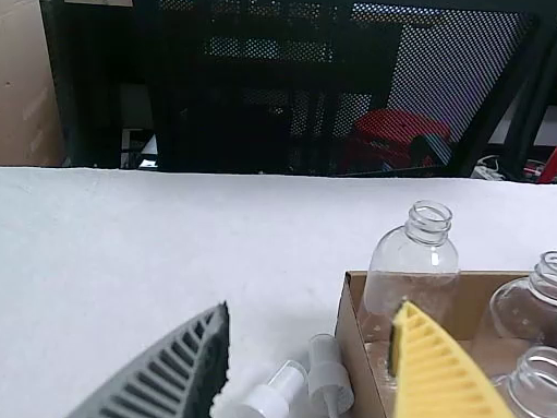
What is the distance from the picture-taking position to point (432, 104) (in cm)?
78.0

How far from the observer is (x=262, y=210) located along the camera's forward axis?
0.50 metres

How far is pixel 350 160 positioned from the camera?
83.8cm

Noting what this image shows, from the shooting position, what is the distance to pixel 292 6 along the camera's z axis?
0.66 meters

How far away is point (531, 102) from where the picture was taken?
1.92 metres

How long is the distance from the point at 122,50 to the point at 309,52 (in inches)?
60.49

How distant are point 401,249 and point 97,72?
6.677ft

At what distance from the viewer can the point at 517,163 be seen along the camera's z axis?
2029mm

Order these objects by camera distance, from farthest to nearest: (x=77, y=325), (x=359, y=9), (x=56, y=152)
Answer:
1. (x=56, y=152)
2. (x=359, y=9)
3. (x=77, y=325)

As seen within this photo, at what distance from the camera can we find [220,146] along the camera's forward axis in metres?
0.82

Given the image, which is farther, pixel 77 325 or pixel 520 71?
pixel 520 71

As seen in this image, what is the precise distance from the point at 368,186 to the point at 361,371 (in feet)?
0.99

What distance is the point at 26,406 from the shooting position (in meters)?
0.30

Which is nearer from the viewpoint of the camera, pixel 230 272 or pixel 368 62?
pixel 230 272

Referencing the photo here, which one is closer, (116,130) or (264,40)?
(264,40)

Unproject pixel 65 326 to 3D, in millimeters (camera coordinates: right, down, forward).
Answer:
(-155, 86, 357)

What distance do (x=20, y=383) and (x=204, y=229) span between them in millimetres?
202

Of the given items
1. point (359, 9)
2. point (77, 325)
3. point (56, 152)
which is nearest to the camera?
point (77, 325)

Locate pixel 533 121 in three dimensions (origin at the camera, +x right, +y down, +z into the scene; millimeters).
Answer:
(991, -339, 1948)

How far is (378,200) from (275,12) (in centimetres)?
32.1

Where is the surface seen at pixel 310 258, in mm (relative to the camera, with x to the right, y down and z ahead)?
(28, 44, 439)

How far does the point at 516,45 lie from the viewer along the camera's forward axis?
71.8 centimetres
